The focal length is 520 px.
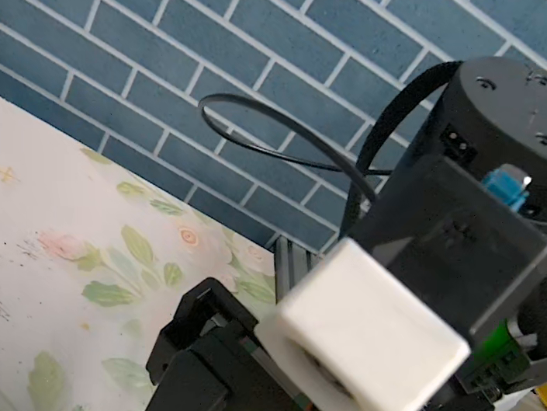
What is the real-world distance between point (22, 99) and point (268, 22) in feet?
0.957

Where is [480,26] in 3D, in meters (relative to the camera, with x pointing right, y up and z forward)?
(0.188, 0.153, 0.600)

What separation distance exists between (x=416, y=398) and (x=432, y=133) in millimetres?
126

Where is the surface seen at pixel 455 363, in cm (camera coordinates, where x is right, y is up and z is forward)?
(2.9, -2.5, 9.2)

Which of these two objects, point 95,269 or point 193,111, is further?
point 193,111

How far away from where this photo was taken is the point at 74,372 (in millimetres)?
358

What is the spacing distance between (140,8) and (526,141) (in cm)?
47.5

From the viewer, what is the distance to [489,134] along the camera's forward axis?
0.181 m

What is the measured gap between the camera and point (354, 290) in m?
0.092

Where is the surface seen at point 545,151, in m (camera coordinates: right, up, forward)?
(0.076, 0.012, 0.178)

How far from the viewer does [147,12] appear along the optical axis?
0.568m

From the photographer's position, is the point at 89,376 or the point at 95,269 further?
the point at 95,269

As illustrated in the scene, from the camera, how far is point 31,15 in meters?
0.560

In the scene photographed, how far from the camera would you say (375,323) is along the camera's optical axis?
0.298 feet

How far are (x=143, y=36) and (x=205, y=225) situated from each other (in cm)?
20.3

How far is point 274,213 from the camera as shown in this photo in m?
0.693

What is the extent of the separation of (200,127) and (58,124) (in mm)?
172

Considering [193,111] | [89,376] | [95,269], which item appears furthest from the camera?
[193,111]

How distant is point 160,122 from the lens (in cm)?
62.6

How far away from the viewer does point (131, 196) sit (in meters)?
0.570

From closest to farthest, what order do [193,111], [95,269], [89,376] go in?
[89,376]
[95,269]
[193,111]

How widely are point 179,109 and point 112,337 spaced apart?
0.968 feet
